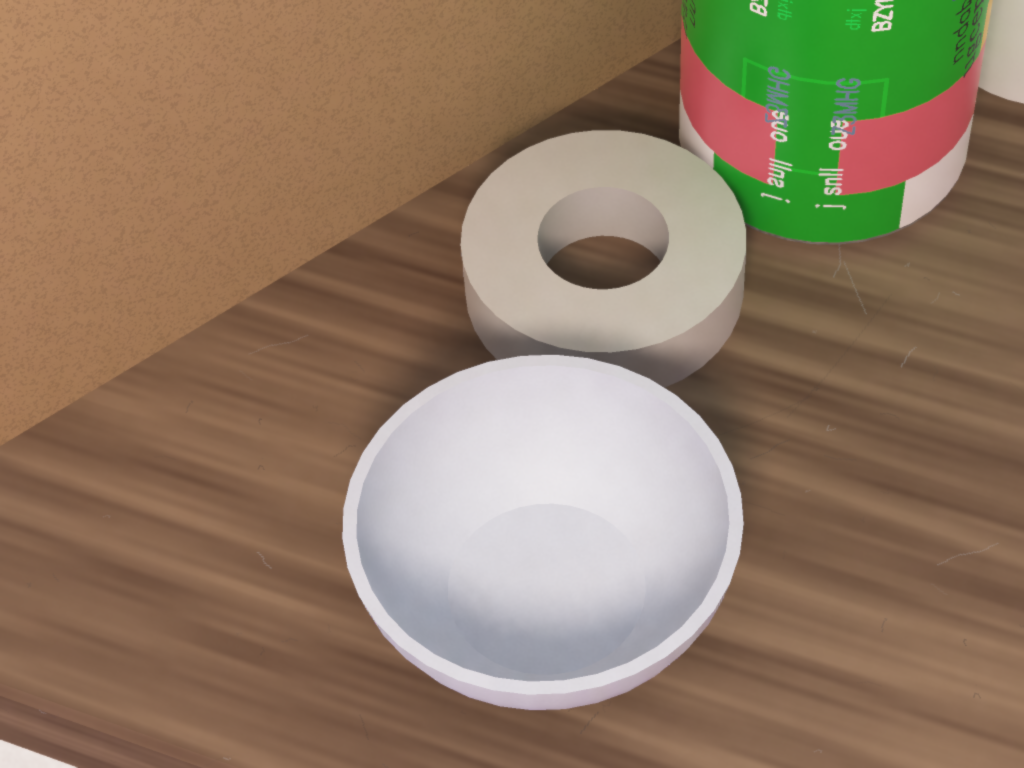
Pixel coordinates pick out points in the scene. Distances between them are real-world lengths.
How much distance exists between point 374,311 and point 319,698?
0.355 feet

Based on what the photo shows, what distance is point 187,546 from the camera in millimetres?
554

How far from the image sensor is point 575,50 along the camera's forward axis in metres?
0.614

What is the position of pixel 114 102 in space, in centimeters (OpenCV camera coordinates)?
(-8.7, -6.1, 51.9)

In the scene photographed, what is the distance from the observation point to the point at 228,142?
0.552m

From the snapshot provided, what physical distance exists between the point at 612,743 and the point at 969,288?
6.01 inches

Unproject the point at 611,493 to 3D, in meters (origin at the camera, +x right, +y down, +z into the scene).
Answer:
(0.023, 0.025, 0.548)

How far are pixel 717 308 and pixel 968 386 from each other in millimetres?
64

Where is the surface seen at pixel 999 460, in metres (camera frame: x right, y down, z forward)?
(0.114, 0.018, 0.558)

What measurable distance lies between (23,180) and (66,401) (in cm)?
7.8

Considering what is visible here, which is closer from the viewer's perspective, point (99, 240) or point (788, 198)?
point (99, 240)

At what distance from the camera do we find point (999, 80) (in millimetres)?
620

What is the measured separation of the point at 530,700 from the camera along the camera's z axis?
19.41 inches

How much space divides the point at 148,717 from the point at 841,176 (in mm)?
207

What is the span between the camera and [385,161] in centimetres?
59.5

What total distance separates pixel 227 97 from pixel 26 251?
0.187ft

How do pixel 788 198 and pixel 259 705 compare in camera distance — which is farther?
pixel 788 198

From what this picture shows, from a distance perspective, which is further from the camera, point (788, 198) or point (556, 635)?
point (788, 198)

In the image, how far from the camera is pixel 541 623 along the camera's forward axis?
533 mm

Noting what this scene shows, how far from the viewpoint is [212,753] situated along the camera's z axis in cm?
52.3

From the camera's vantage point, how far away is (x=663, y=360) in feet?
1.854
